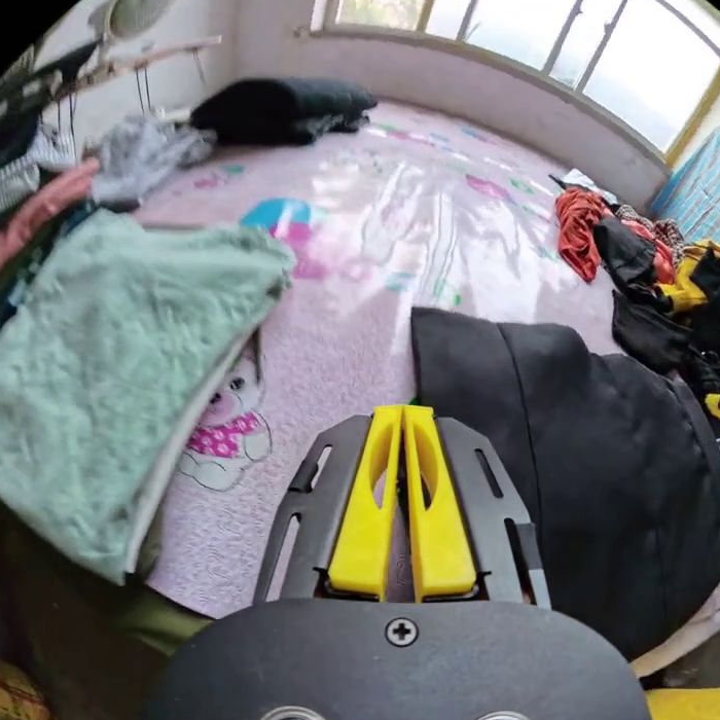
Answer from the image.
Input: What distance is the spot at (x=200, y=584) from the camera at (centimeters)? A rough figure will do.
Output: 20 cm, roughly.
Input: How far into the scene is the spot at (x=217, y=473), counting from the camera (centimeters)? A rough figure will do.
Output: Maybe 27 cm.
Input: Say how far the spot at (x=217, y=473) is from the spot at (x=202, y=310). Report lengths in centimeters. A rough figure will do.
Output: I'd say 18 cm.
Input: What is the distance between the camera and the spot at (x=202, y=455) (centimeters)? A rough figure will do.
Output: Estimated at 28 cm.
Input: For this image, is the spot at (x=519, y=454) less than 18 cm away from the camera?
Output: nope
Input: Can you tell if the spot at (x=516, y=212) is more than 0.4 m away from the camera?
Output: yep
